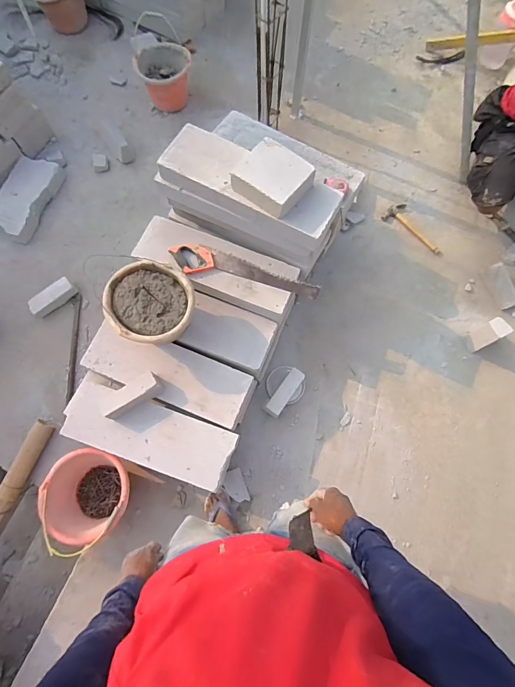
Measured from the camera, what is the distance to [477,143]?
1.597 metres

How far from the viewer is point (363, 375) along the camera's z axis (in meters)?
1.508

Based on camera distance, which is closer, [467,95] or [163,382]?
[163,382]

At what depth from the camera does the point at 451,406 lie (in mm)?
1466

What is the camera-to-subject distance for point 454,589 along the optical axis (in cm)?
130.9

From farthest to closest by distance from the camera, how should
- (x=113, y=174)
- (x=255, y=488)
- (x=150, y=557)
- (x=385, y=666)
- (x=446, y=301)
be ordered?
1. (x=113, y=174)
2. (x=446, y=301)
3. (x=255, y=488)
4. (x=150, y=557)
5. (x=385, y=666)

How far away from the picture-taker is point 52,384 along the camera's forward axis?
1489 mm

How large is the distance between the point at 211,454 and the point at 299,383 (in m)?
0.427

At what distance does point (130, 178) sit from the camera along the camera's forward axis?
174.3 cm

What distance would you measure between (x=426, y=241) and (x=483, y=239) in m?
0.261

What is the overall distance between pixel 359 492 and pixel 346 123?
1.724 meters

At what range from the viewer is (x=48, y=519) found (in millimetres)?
1219

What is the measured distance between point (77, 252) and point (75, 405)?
0.728m

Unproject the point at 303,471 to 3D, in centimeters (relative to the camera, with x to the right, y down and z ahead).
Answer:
(17.6, 48.4, 140.5)

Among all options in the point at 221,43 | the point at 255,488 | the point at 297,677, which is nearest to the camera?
the point at 297,677

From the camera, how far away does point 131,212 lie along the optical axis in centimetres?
165.1

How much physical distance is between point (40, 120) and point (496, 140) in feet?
6.387

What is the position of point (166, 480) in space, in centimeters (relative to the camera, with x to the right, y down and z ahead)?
(-34.1, 51.5, 139.7)

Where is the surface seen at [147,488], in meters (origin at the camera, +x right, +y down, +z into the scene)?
(-0.408, 0.536, 1.374)

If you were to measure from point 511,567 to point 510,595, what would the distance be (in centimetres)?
8.9

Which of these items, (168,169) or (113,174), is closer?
(168,169)

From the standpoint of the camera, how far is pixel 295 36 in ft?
4.843

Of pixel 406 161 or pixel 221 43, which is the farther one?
pixel 221 43
